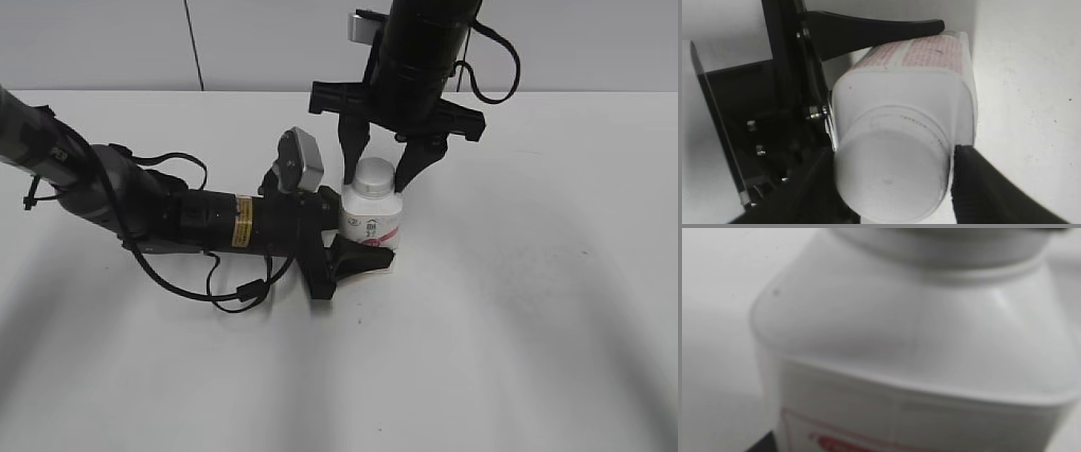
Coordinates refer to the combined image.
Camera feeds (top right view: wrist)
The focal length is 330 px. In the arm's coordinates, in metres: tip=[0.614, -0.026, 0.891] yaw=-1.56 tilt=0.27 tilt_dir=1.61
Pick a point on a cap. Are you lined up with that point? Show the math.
Cap: at (890, 181)
Going straight down, the gripper lands at: (894, 171)
Error right in the image ≈ 0.002 m
Error up in the image ≈ 0.008 m (as if seen from straight overhead; perspective puts the point's pixel below the landing spot)
Image right, in the arm's axes = (cos(yaw), sin(yaw)) = (cos(-1.56), sin(-1.56)) = (0.011, -1.000)
Image up, in the arm's axes = (-sin(yaw), cos(yaw)) = (1.000, 0.011)
Move = error right × image right + error up × image up = 0.002 × (0.011, -1.000) + 0.008 × (1.000, 0.011) = (0.008, -0.002) m
Goal = tip + move = (0.614, -0.026) + (0.008, -0.002) = (0.622, -0.028) m
Length of the move = √(0.008² + (-0.002)²) = 0.008 m
Lined up (within 0.02 m)? 0.008 < 0.02, so yes
